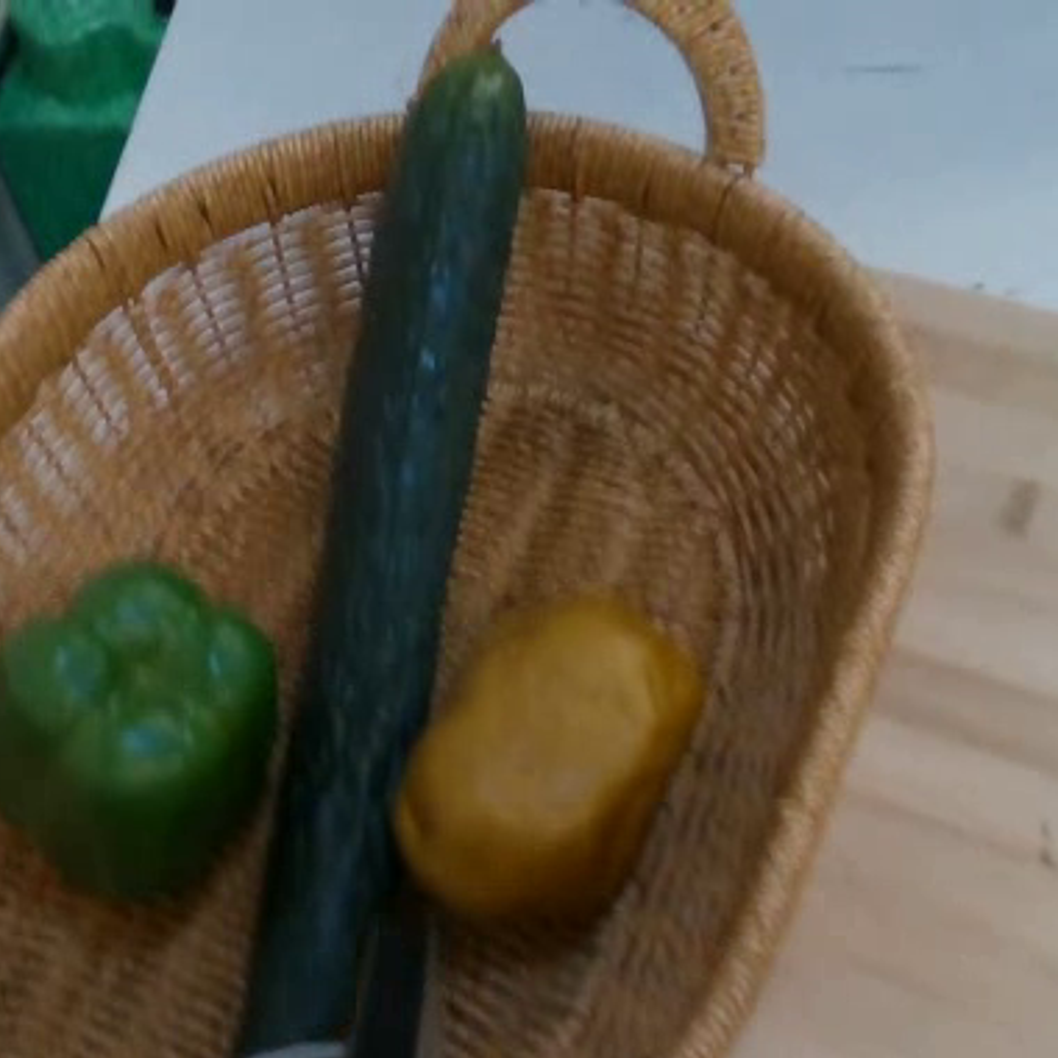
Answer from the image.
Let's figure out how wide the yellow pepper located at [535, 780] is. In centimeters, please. My estimate is 5.7 centimeters.
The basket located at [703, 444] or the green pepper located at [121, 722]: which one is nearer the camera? That would be the green pepper.
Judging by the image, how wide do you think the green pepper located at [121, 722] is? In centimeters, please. 7.3 centimeters or so.
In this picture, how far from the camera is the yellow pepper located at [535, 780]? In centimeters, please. I'd estimate 39.8 centimeters.
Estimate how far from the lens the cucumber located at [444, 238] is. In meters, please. Depth: 0.462 meters.
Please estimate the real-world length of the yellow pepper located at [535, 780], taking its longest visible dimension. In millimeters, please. 87 millimeters, roughly.
